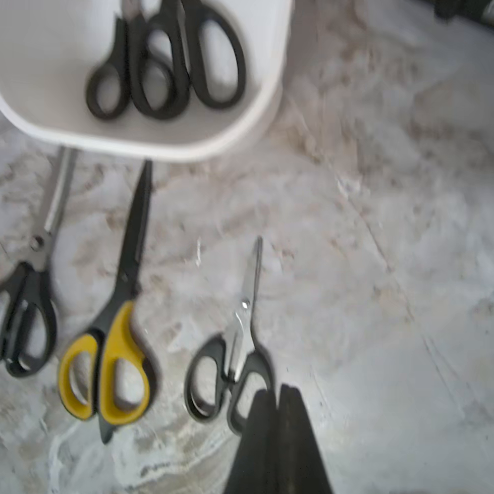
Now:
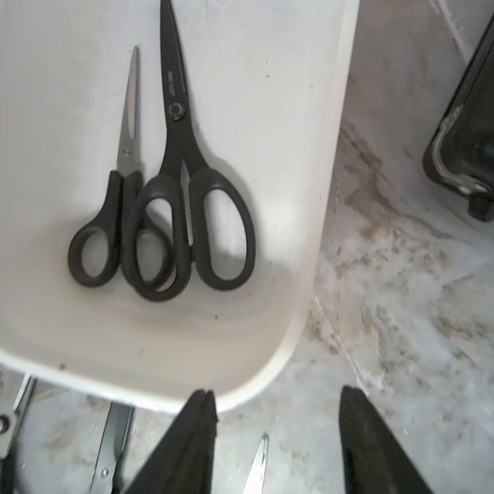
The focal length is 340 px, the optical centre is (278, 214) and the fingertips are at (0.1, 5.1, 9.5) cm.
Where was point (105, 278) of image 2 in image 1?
[118, 110]
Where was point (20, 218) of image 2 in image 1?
[43, 58]
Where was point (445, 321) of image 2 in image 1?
[416, 126]
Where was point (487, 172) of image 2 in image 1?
out of view
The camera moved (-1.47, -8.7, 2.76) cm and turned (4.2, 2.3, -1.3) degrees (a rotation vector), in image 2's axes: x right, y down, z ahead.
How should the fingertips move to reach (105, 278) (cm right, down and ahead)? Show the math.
Match in image 1: (118, 110)
Lens distortion: small, but non-square pixels can throw off triangulation
Depth ≈ 20.3 cm
Right of the camera ≈ -10.4 cm
Down from the camera ≈ 3.6 cm
Offset = (right, down, depth) - fingertips = (-10.4, 3.6, 20.3) - (0.1, 5.1, 9.5) = (-10.5, -1.5, 10.8) cm
Between the fingers? no
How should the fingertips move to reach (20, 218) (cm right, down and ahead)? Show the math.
Match in image 1: (43, 58)
Lens distortion: small, but non-square pixels can throw off triangulation
Depth ≈ 18.3 cm
Right of the camera = (x - centre x) · depth / focal length = (20 - 278) · 18.3 / 340 = -13.9 cm
Down from the camera = (y - centre y) · depth / focal length = (218 - 214) · 18.3 / 340 = 0.2 cm
Offset = (right, down, depth) - fingertips = (-13.9, 0.2, 18.3) - (0.1, 5.1, 9.5) = (-14.0, -4.9, 8.8) cm
Between the fingers? no
